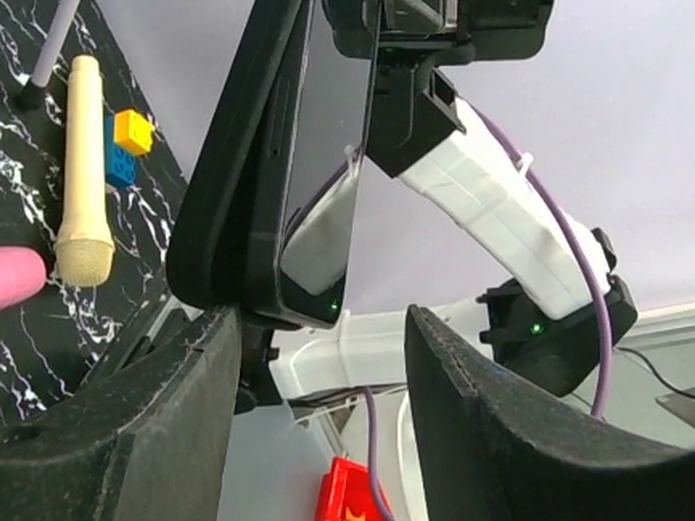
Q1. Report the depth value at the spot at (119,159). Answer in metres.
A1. 0.596 m

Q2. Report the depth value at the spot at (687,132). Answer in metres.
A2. 0.707 m

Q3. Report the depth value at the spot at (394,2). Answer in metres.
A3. 0.223 m

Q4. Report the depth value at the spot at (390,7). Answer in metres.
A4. 0.228 m

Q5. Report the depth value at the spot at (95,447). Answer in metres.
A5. 0.065 m

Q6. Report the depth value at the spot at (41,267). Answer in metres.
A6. 0.463 m

